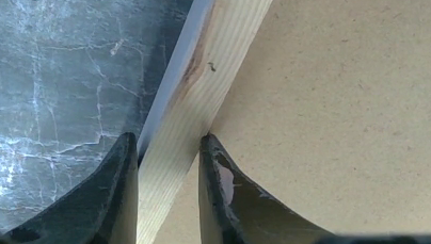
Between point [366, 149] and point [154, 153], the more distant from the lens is point [366, 149].
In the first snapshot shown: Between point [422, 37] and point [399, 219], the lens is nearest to point [422, 37].
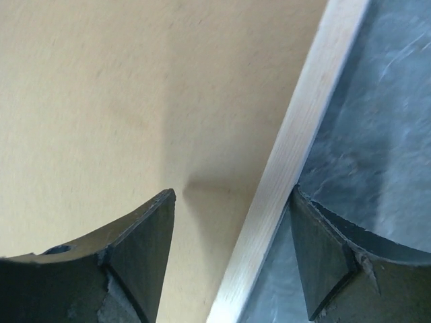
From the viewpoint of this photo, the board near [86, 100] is 19.3 centimeters away.
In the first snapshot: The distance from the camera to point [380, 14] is 13.7 centimeters.
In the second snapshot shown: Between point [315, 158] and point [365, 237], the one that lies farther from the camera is point [315, 158].
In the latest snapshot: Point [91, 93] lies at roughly 19.1 centimeters from the camera.
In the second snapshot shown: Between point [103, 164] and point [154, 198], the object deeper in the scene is point [103, 164].
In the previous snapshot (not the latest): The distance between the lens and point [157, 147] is 14.4 centimeters.
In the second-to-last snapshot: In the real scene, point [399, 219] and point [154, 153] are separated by 10.7 centimeters, point to point.
